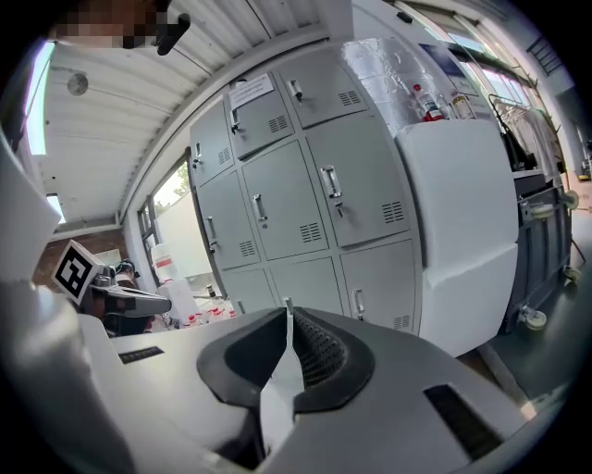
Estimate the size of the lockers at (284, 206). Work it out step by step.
True size ≈ 40.9 cm
Edge pixels: (269, 152), (299, 254)
Size in the image = sqrt((299 - 269)^2 + (254 - 152)^2) = 106 px
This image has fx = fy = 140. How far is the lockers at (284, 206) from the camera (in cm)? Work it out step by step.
Depth = focal length * true size / size in the image = 140 * 40.9 / 106 = 54.0 cm
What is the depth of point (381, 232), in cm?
41.8
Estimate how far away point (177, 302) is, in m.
1.195
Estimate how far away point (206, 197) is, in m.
0.619
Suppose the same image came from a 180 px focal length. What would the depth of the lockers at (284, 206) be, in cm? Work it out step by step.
Depth = focal length * true size / size in the image = 180 * 40.9 / 106 = 69.5 cm
